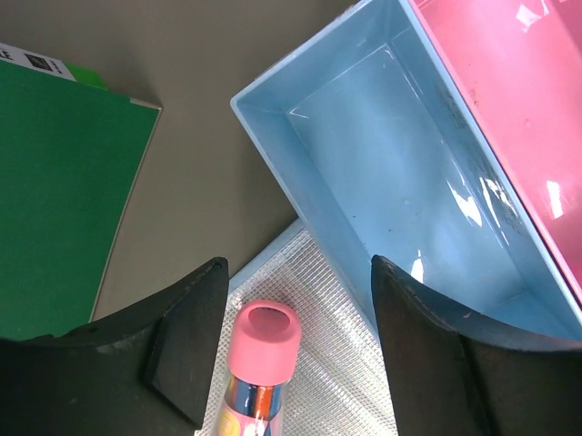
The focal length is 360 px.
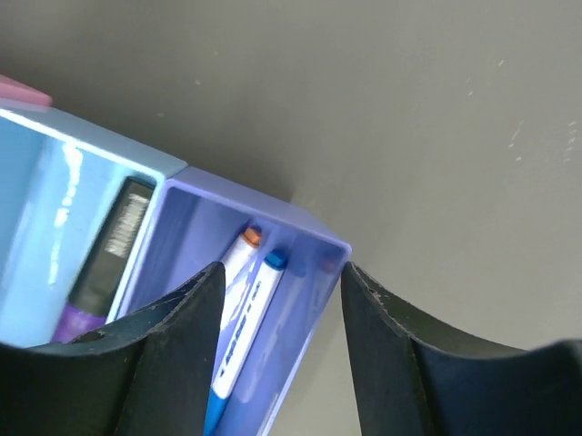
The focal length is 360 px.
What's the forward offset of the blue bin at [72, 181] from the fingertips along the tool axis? approximately 6.3 centimeters
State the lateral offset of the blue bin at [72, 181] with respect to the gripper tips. left: 11.7 centimeters
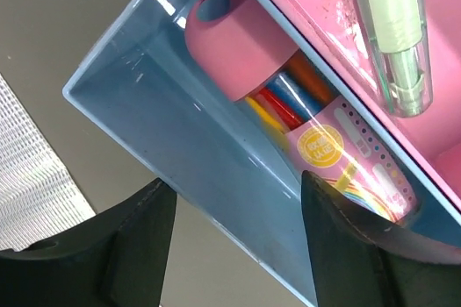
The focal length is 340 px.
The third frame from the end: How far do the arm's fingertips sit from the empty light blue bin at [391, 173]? approximately 8.9 centimeters
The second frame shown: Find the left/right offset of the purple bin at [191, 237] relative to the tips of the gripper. left: 5.6 centimeters
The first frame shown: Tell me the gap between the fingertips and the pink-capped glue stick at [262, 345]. approximately 7.3 centimeters
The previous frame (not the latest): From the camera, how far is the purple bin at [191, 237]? approximately 21.6 centimeters
